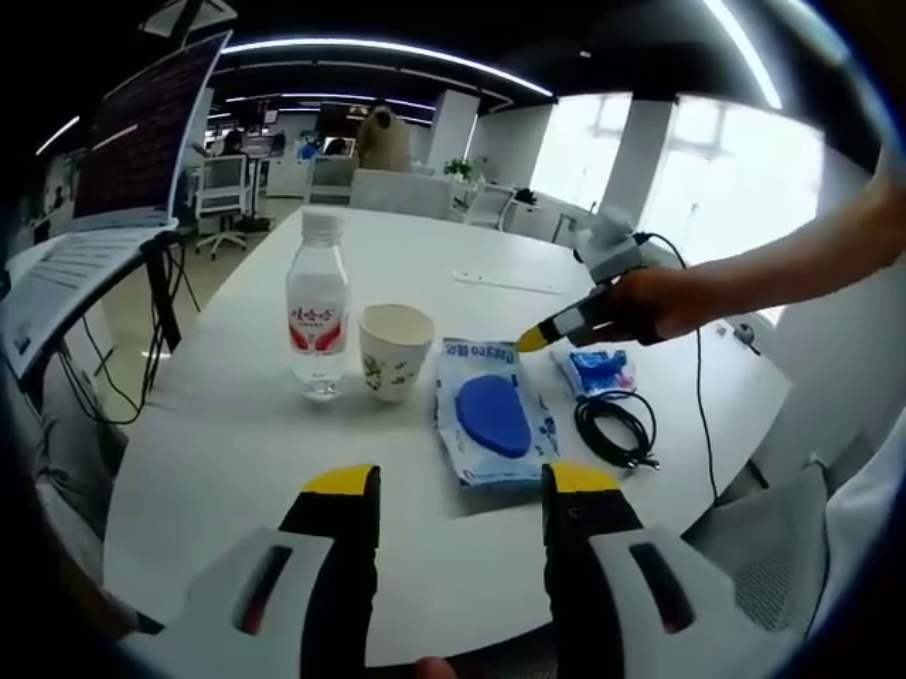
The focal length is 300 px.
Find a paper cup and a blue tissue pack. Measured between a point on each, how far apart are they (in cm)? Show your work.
Paper cup: pixel (394, 331), depth ~ 28.8 cm
Blue tissue pack: pixel (496, 425), depth ~ 28.8 cm
Offset in the image plane ~ 13.7 cm
Depth offset = 28.8 - 28.8 = 0.0 cm
Total distance = sqrt(offset in the image plane**2 + depth offset**2) = sqrt(13.7**2 + 0.0**2) = 13.7 cm
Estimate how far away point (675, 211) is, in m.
2.180
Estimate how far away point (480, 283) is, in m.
0.628
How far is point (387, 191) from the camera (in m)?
1.114
